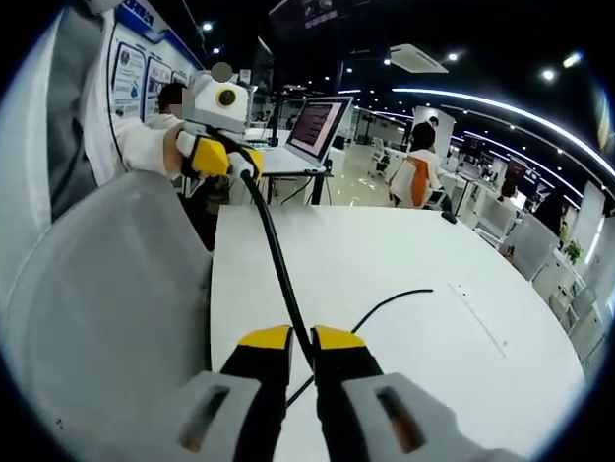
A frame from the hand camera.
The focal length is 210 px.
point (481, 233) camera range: 107.3 centimetres
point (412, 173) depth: 223.8 centimetres
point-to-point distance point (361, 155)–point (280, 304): 535.0 centimetres
